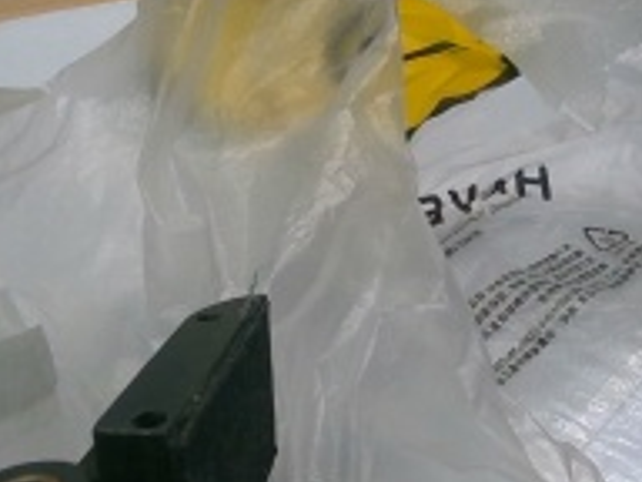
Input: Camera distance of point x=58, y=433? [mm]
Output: Roughly 202mm.
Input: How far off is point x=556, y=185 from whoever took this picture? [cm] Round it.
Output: Around 28cm.
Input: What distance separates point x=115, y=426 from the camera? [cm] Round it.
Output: Close to 7cm.
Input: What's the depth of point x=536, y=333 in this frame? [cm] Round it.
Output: Approximately 22cm.
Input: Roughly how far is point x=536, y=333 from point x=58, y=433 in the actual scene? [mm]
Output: It comes to 143mm.
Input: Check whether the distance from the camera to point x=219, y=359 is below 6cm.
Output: No
